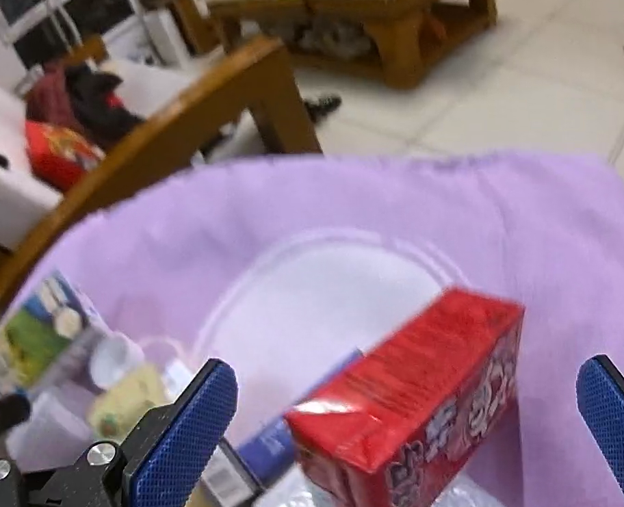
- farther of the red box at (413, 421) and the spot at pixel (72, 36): the spot at pixel (72, 36)
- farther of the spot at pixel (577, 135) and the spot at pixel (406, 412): the spot at pixel (577, 135)
